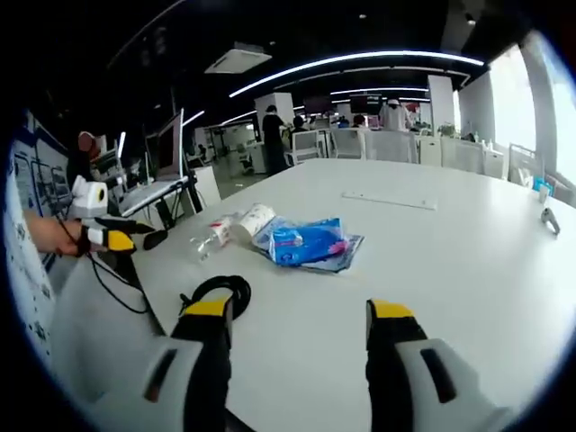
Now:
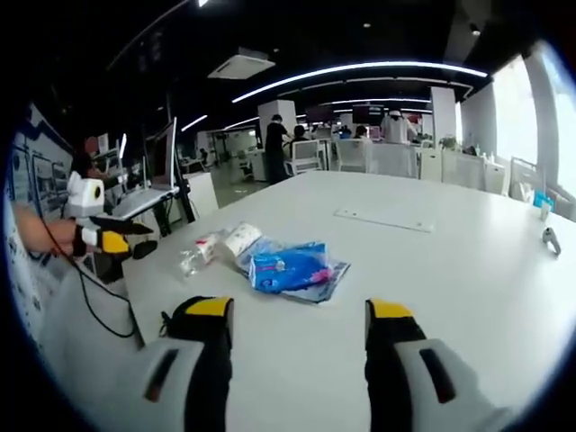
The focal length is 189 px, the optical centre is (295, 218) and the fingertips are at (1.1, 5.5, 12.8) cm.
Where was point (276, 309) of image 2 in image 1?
[295, 281]
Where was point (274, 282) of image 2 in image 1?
[294, 255]
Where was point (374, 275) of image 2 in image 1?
[385, 251]
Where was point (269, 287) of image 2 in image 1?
[289, 261]
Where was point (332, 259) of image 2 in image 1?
[346, 233]
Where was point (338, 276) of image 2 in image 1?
[354, 247]
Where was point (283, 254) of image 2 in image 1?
[299, 230]
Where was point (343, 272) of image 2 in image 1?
[358, 243]
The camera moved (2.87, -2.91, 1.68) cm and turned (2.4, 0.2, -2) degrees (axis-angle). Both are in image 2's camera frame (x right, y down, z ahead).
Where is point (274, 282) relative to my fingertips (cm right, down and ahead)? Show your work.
In image 1: (294, 255)
Lens distortion: too large to triangulate
Depth by eye ≈ 30.2 cm
Right of the camera ≈ -3.4 cm
Down from the camera ≈ 10.6 cm
Offset = (right, down, depth) - fingertips = (-3.4, 10.6, 30.2) - (1.1, 5.5, 12.8) = (-4.5, 5.1, 17.4) cm
Between the fingers? no
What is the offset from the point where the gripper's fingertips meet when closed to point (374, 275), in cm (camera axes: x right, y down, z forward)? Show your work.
In image 1: (385, 251)
Lens distortion: too large to triangulate
Depth by eye ≈ 31.1 cm
Right of the camera ≈ 14.4 cm
Down from the camera ≈ 10.3 cm
Offset = (right, down, depth) - fingertips = (14.4, 10.3, 31.1) - (1.1, 5.5, 12.8) = (13.3, 4.8, 18.3) cm
Between the fingers? no
